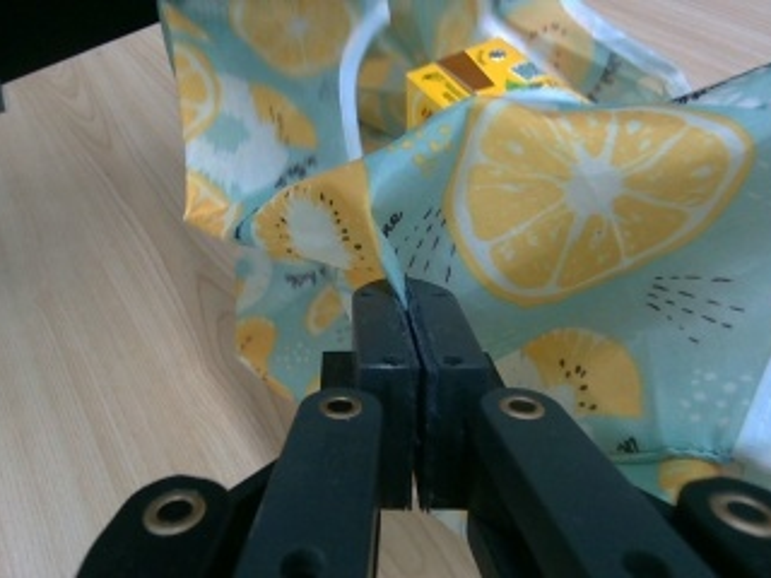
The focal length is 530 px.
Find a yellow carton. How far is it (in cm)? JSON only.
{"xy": [490, 68], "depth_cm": 17.0}
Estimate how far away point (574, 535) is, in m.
0.048
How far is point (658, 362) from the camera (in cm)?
11.2
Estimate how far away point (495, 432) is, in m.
0.065
